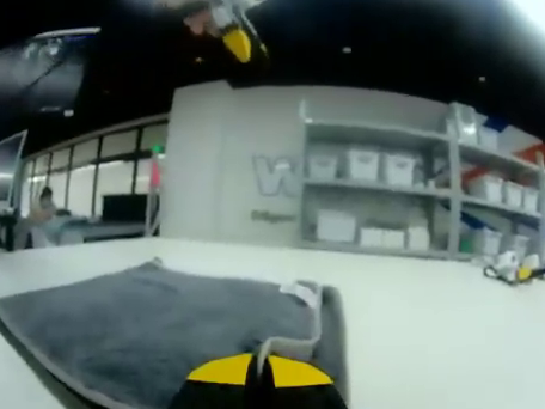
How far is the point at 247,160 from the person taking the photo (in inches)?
115.22

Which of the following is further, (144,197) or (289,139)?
(144,197)

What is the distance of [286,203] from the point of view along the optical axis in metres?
2.83

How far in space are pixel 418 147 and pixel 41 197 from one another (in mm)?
4634

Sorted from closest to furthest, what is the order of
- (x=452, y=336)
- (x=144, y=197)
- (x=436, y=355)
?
1. (x=436, y=355)
2. (x=452, y=336)
3. (x=144, y=197)

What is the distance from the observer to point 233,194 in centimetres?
290.8

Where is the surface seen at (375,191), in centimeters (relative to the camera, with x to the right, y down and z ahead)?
(114.8, -16.5, 266.8)

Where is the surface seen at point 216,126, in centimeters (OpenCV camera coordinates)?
(-64.5, -95.5, 290.2)

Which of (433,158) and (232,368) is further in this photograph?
(433,158)

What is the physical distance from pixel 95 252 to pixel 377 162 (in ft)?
6.92

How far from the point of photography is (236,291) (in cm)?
34.4

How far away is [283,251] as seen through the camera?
3.230ft

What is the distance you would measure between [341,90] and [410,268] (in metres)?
2.68

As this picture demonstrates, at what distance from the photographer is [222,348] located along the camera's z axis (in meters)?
0.17

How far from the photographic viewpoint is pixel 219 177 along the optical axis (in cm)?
293.0

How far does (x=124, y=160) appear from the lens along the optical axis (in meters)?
3.86

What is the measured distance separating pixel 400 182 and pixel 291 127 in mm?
1425

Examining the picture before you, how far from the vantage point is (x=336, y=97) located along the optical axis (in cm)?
283.8

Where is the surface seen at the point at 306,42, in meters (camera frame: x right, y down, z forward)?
(0.376, -1.691, 2.225)

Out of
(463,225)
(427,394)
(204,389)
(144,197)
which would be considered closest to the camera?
(204,389)

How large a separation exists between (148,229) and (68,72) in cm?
242.5

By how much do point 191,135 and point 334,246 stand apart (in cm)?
208.7

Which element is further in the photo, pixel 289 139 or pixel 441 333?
pixel 289 139
